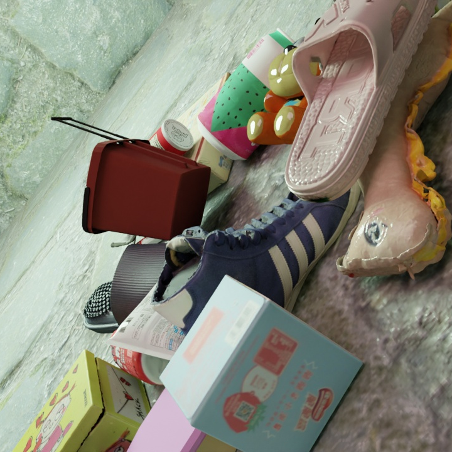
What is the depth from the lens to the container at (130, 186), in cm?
74.7
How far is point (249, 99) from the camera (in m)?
0.717
